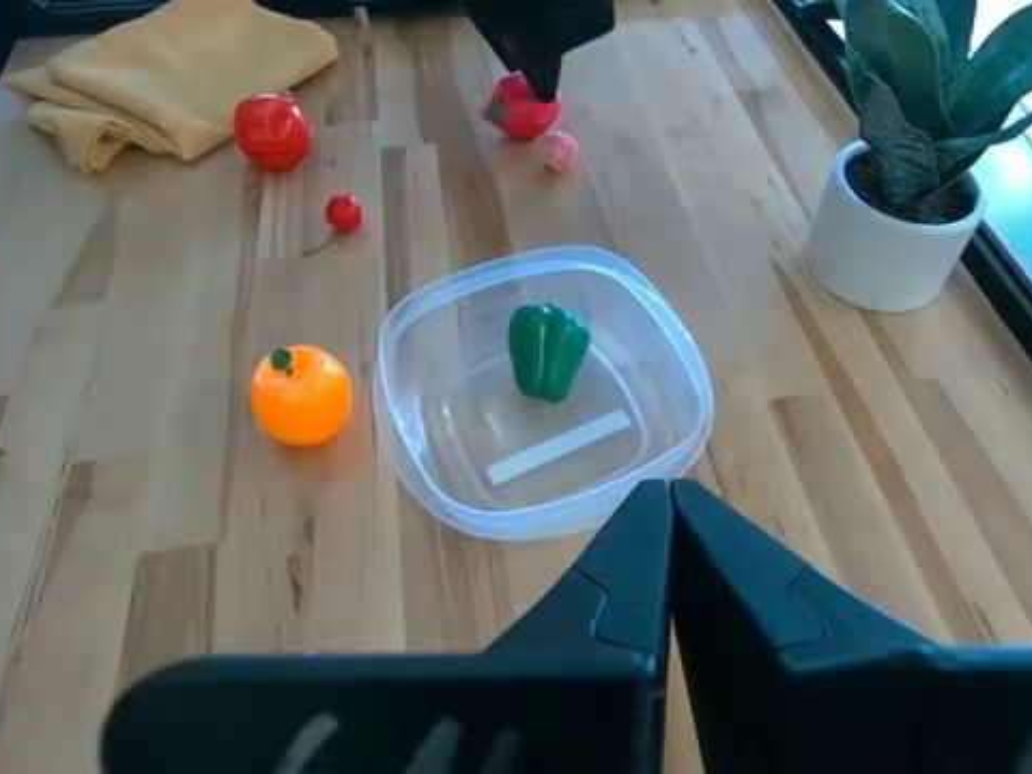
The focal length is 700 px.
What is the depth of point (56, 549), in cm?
35.8
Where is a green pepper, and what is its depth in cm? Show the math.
Pixel: (545, 351)
Edge pixels: (549, 304), (549, 400)
Size in pixels = 400 − 304 = 96 px
Real size ≈ 5.7 cm
Distance = focal length × real size / size in pixels = 700 × 5.7 / 96 = 41.6 cm
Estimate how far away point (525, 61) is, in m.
0.51
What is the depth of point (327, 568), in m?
0.36
